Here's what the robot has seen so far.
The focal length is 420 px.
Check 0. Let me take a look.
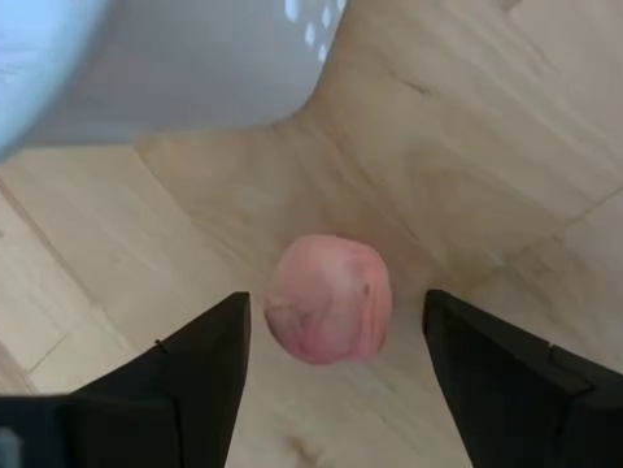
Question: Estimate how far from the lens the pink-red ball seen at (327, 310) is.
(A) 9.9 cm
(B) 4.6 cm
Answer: A

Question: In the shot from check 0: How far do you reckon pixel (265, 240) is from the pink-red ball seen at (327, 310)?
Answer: 2.8 cm.

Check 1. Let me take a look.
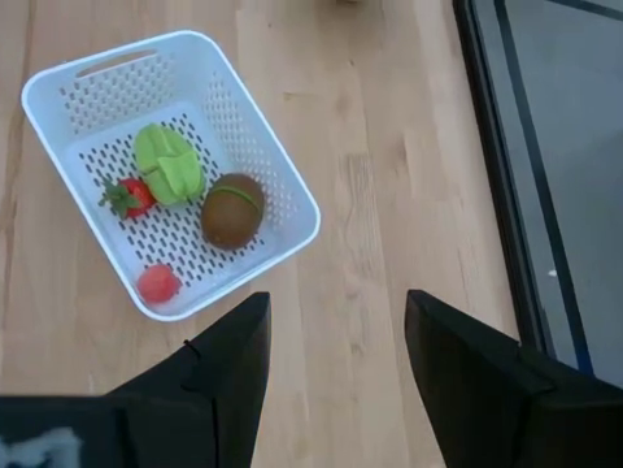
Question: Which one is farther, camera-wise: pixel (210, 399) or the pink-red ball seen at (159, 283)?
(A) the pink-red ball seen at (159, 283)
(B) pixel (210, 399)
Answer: A

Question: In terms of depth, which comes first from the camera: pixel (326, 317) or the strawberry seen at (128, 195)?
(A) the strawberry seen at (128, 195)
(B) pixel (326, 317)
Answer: A

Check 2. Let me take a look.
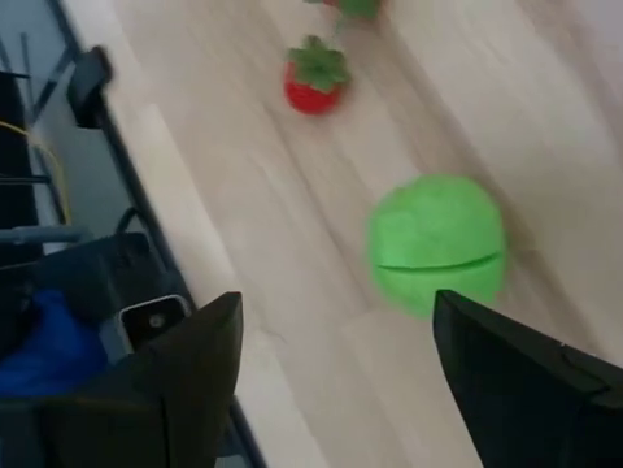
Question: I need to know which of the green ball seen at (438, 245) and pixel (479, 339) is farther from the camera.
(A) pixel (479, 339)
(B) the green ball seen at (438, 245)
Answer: B

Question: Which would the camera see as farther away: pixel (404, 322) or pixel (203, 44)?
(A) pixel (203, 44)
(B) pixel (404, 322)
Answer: A

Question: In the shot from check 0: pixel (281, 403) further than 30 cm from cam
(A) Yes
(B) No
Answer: B

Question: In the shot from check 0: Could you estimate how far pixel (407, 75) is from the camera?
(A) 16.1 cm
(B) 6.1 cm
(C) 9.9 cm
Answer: C

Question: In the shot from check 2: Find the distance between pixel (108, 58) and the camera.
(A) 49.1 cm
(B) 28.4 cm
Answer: B

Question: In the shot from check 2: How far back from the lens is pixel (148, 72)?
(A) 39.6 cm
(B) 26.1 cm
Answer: B

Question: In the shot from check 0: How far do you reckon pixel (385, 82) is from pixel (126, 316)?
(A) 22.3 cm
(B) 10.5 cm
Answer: B

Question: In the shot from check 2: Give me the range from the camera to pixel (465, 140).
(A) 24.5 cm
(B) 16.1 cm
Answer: B

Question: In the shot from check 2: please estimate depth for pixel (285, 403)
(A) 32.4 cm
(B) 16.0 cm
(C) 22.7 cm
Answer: C

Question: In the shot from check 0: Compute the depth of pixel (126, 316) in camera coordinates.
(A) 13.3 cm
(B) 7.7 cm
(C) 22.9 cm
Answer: A

